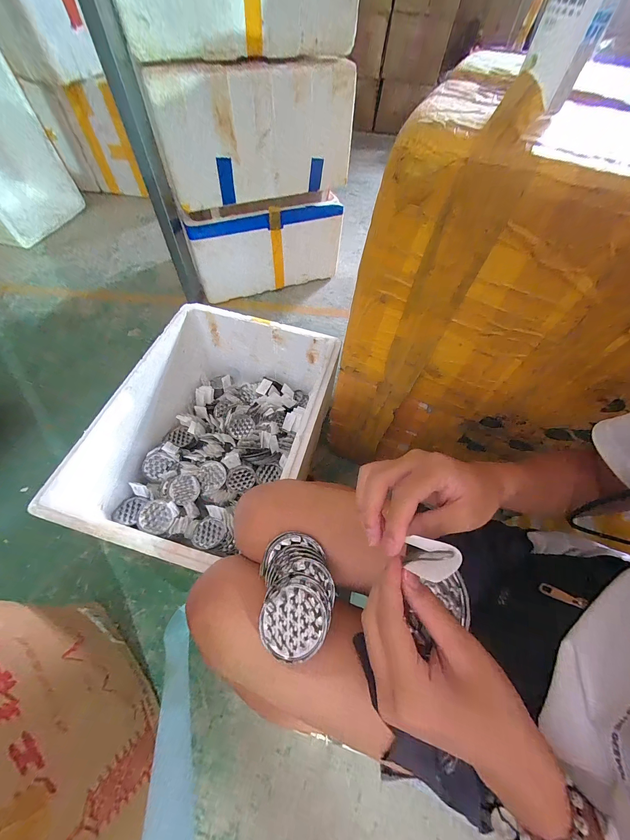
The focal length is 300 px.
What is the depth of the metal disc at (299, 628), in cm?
35.6
